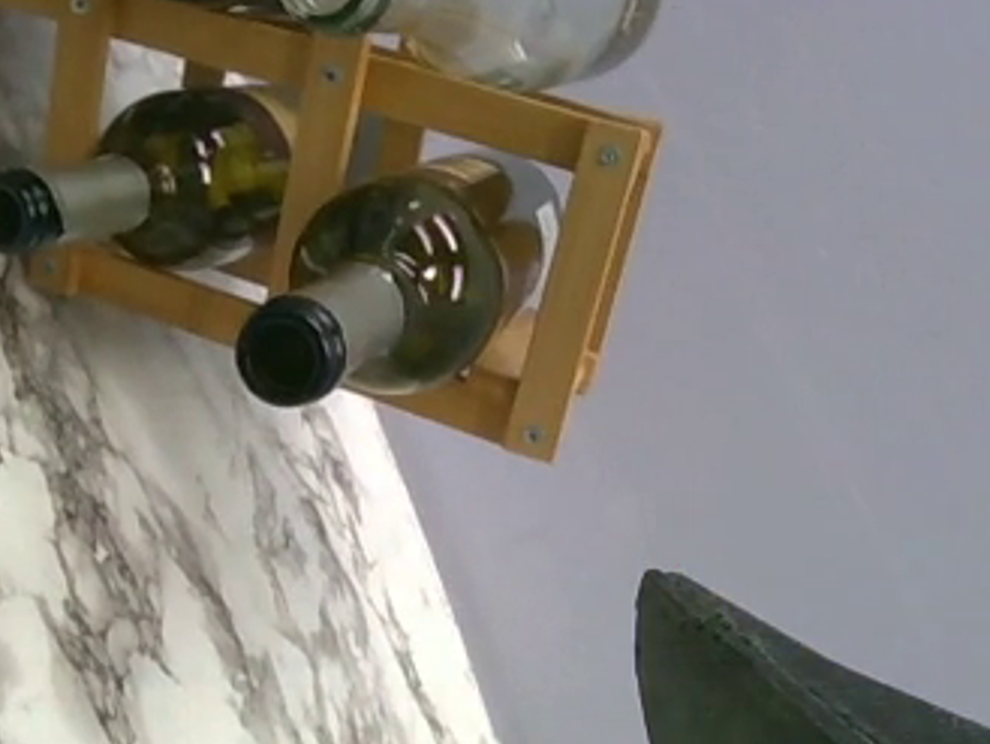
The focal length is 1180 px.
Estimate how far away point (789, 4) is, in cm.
66.4
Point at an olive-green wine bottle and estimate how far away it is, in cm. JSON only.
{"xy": [416, 263], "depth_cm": 37.5}
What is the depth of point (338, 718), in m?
0.55
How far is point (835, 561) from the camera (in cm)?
63.4
